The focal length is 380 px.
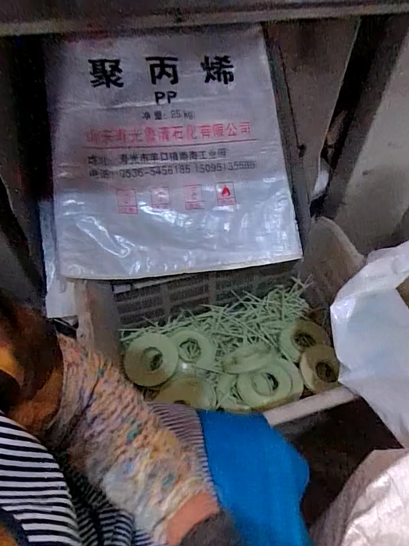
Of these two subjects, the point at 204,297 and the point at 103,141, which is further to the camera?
the point at 204,297

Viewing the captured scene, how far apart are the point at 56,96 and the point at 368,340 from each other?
2.815ft

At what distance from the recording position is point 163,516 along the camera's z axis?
1.072 ft

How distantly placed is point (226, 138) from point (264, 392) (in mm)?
630

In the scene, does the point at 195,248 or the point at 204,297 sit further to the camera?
the point at 204,297

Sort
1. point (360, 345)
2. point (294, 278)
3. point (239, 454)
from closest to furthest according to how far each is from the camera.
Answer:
1. point (239, 454)
2. point (360, 345)
3. point (294, 278)

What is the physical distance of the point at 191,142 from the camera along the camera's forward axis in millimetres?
954

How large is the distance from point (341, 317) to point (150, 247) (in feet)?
1.48

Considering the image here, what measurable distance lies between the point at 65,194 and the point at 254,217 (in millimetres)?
453

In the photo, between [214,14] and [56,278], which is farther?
[56,278]

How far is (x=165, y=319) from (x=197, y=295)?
11.5cm

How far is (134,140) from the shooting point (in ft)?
3.05

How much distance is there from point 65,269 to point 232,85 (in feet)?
2.02

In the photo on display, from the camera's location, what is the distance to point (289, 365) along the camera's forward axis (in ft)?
3.06

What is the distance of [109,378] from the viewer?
0.39 metres

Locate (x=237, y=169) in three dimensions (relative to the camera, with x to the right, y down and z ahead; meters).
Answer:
(0.085, -0.266, 0.974)

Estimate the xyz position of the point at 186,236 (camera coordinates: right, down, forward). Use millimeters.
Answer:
(-43, -89, 932)

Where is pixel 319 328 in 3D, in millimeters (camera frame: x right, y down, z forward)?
(309, 148, 1024)

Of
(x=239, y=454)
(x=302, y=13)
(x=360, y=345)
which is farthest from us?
(x=360, y=345)

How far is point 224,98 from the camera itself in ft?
3.15

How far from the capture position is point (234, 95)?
965 millimetres

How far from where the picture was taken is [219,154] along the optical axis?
0.96 m

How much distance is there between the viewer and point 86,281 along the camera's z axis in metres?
0.85
